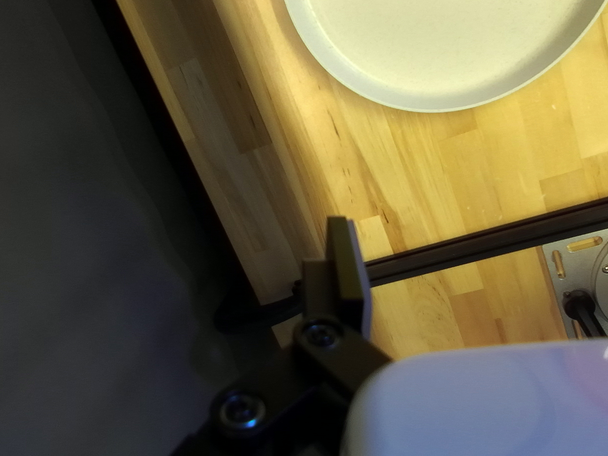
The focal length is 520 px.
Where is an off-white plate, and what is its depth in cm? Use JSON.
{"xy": [434, 35], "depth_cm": 41.7}
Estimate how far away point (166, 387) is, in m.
0.540
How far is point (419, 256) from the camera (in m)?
0.493
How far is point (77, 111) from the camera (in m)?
0.541
